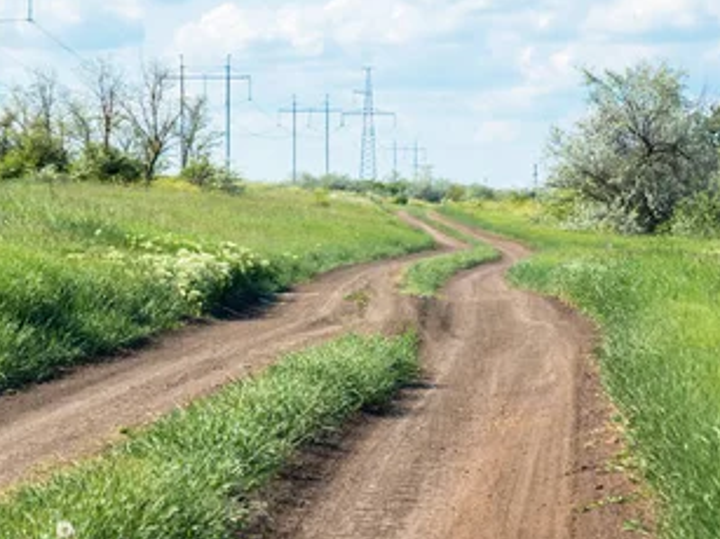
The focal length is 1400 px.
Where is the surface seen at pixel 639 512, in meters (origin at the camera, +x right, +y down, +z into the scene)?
(1.96, 1.70, 9.78)

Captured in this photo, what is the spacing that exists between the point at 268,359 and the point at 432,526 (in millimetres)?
8120

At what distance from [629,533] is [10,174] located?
72181 millimetres

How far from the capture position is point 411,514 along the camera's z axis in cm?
979

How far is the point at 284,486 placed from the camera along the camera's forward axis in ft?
33.9

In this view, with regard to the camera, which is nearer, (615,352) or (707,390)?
(707,390)

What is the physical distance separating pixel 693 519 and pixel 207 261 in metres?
19.1

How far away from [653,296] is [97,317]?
835 cm

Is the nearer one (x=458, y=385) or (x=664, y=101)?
(x=458, y=385)

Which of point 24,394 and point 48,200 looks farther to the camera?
point 48,200

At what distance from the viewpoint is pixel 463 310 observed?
25.6 m

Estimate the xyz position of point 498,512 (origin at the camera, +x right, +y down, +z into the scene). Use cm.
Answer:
(98, 172, 991)

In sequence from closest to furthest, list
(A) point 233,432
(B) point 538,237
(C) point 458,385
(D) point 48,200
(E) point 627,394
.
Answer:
(A) point 233,432
(E) point 627,394
(C) point 458,385
(D) point 48,200
(B) point 538,237

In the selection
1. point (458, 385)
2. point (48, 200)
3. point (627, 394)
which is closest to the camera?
point (627, 394)

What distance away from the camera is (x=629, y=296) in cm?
2300

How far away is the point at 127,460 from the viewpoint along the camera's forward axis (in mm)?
10137

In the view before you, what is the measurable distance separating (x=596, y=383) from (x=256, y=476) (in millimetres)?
7195

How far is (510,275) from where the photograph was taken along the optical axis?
3634cm

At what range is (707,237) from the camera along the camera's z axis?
199 feet

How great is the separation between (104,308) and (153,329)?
103 centimetres

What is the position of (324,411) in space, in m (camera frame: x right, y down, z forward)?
(-0.32, 1.29, 12.82)

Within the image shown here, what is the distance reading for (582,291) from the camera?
1096 inches

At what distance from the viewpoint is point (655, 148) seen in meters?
71.8
